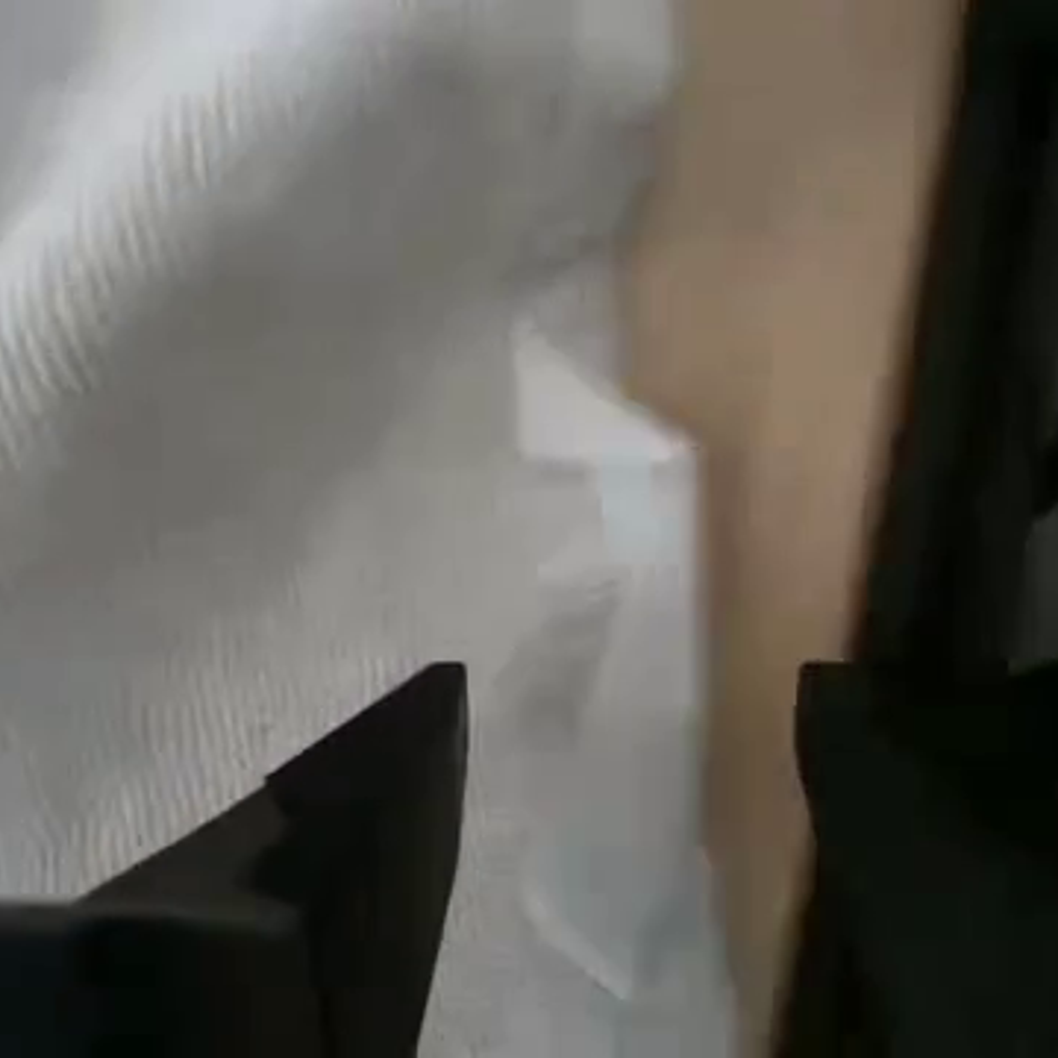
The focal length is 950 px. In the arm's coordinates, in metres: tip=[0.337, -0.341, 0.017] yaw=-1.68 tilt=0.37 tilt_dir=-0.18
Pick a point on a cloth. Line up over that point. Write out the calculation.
Cloth: at (104, 318)
Spot straight below the gripper: (622, 688)
Gap right in the picture: about -0.063 m
Gap up in the picture: about 0.046 m
Picture right, in the arm's axes = (cos(yaw), sin(yaw)) = (cos(-1.68), sin(-1.68)) = (-0.109, -0.994)
Picture up, in the arm's axes = (-sin(yaw), cos(yaw)) = (0.994, -0.109)
Move = gap right * picture right + gap up * picture up = -0.063 * (-0.109, -0.994) + 0.046 * (0.994, -0.109) = (0.053, 0.058) m
New position = tip + move = (0.337, -0.341) + (0.053, 0.058) = (0.390, -0.283) m
Distance to move = sqrt(0.053^2 + 0.058^2) = 0.079 m
Lined up before the move (within 0.02 m)? 0.079 >= 0.02, so no
